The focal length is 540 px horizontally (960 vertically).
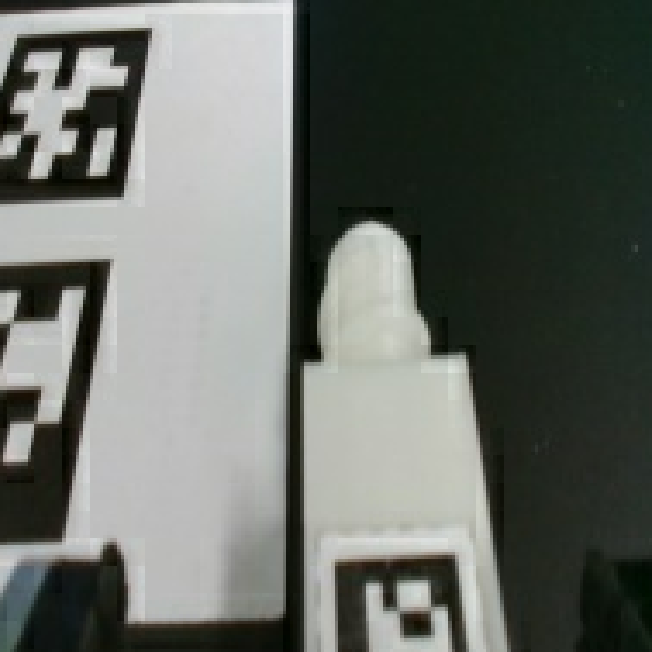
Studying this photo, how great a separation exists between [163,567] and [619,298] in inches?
4.71

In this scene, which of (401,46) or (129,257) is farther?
(401,46)

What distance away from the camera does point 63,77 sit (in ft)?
0.59

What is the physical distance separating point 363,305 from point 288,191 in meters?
0.05

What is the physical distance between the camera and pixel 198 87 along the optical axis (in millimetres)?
178

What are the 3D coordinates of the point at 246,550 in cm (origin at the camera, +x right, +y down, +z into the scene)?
(-1.7, 2.8, 11.9)

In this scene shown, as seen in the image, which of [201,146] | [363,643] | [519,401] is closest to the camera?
[363,643]

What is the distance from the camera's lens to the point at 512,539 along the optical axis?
0.12m

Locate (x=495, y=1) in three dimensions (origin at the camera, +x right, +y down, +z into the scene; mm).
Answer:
(60, -65, 194)

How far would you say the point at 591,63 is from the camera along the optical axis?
0.18m

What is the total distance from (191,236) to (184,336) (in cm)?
2.1

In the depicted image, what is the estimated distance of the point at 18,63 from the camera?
184 millimetres

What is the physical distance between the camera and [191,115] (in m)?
0.17

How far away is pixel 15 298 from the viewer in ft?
0.48

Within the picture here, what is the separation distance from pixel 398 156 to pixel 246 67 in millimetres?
55

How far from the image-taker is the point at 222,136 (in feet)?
0.55

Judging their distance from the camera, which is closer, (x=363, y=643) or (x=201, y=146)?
(x=363, y=643)

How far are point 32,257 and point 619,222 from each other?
164mm

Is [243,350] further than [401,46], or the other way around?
[401,46]

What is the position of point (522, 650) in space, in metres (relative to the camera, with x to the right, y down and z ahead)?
(0.040, 0.037, 0.112)

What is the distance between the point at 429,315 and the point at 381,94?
0.174ft

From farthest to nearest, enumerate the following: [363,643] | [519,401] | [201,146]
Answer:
1. [201,146]
2. [519,401]
3. [363,643]

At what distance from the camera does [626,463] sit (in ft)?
0.42
